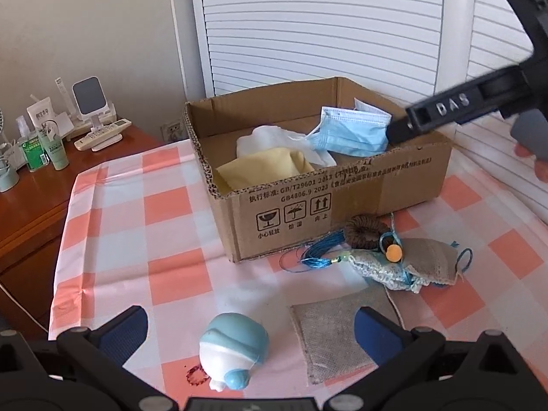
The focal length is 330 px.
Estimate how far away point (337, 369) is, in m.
0.205
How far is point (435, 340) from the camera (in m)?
0.081
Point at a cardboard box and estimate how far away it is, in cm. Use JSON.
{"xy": [260, 220], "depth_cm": 26.6}
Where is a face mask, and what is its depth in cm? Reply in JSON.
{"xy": [347, 132], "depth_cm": 36.8}
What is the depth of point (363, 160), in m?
0.261
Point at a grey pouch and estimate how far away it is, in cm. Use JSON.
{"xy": [323, 326], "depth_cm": 22.7}
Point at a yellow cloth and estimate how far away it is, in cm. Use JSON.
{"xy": [270, 165], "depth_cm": 33.2}
